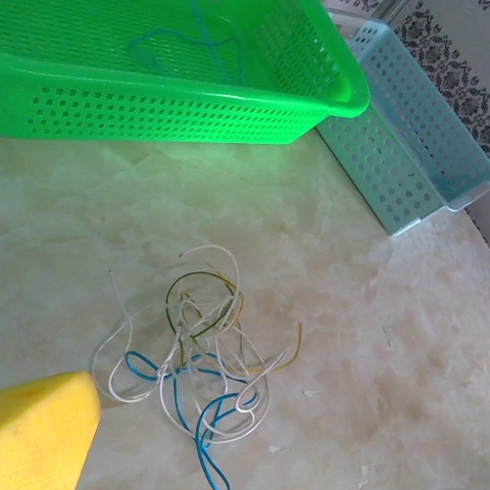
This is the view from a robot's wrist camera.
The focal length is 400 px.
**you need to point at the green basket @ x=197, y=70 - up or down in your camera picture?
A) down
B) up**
B

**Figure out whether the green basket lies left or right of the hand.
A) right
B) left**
B

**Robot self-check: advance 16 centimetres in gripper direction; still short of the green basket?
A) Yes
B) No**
A

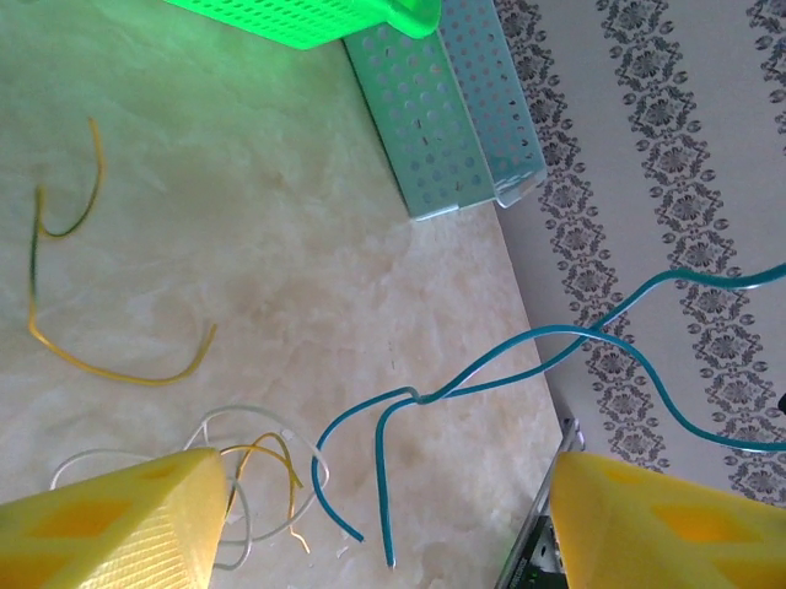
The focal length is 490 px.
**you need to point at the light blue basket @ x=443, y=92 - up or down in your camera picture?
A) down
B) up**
B

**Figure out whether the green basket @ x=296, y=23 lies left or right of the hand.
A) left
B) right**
A

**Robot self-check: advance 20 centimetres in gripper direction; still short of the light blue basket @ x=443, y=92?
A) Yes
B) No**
A

